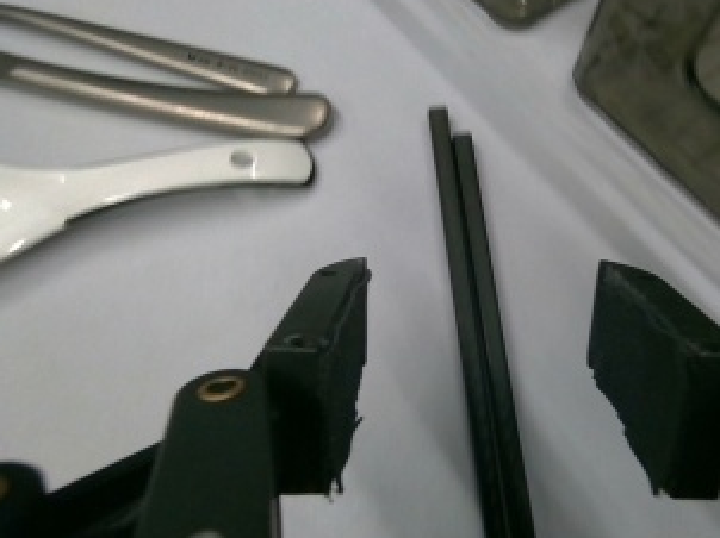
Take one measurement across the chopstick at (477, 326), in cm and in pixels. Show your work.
Actual size ≈ 1.1 cm
Endpoints: (459, 329), (499, 323)
Size in pixels = √((499 - 459)² + (329 - 323)²) = 40 px
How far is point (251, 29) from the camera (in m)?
0.186
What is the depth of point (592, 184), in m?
0.158
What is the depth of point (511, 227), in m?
0.151
